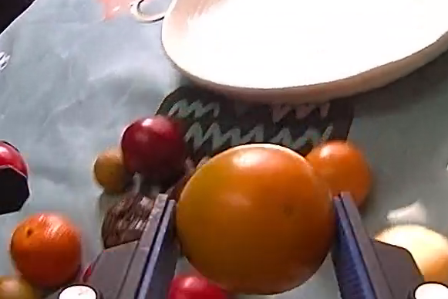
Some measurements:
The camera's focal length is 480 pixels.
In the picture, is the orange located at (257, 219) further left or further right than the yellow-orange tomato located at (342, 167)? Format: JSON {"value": "left"}
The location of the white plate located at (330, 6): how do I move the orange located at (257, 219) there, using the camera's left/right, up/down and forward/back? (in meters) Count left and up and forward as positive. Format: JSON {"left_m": -0.055, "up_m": 0.090, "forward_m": 0.258}
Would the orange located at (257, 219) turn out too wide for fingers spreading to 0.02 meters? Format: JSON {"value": true}
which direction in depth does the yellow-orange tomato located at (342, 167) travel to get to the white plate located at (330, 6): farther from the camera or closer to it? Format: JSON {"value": "farther"}
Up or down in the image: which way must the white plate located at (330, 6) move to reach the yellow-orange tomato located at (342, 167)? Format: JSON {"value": "down"}
